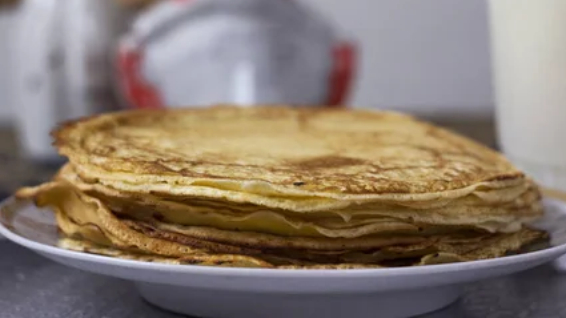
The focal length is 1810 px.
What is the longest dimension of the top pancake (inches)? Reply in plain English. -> I'd put the top pancake at 5.9 in.
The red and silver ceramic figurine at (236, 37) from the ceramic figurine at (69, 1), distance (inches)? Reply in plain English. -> It comes to 3.5 in.
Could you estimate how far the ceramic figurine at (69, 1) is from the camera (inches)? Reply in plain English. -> Maybe 36.1 in.
